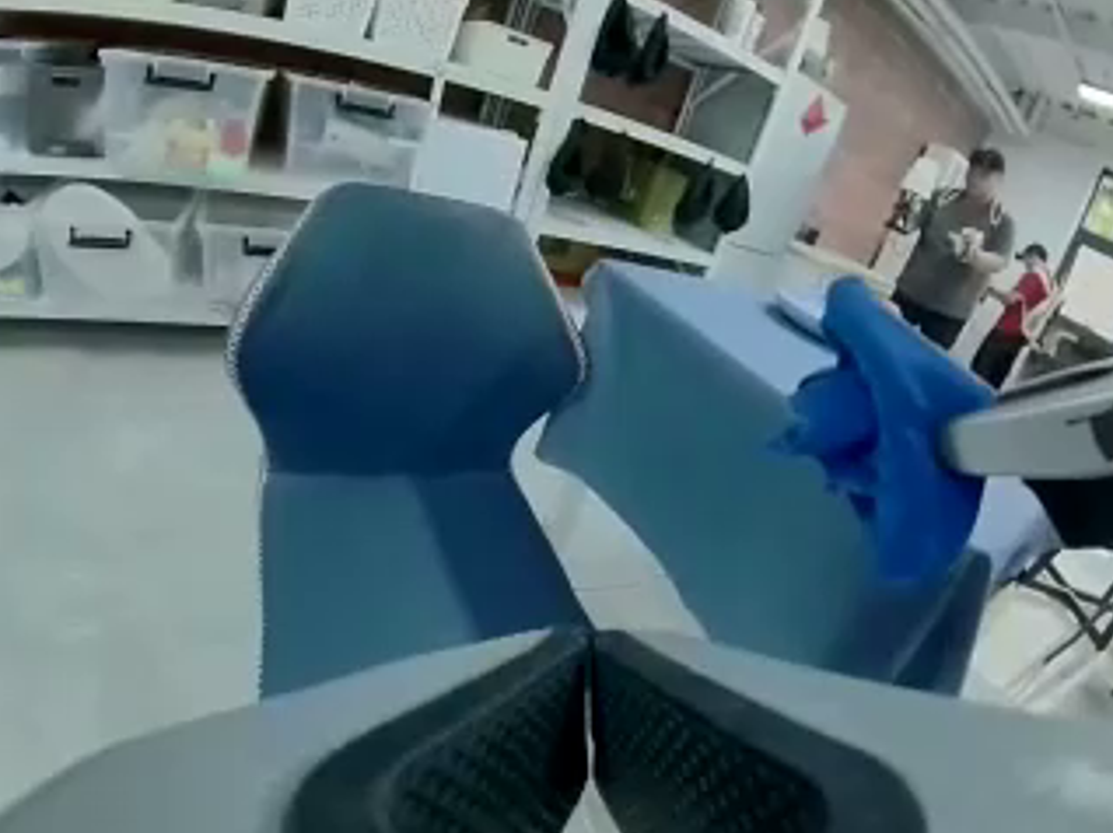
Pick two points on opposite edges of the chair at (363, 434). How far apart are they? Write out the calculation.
Physical size ≈ 40.8 cm
Opposite edges: (261, 444), (539, 417)
Size in pixels = √((539 - 261)² + (444 - 417)²) = 279 px
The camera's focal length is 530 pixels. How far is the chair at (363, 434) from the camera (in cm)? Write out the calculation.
Depth = focal length · physical size / size in pixels = 530 · 40.8 / 279 = 77.5 cm
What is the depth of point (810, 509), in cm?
48.4
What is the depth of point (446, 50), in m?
1.47
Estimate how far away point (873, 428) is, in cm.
23.7
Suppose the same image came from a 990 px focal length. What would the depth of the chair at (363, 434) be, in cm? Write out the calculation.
Depth = focal length · physical size / size in pixels = 990 · 40.8 / 279 = 144.8 cm
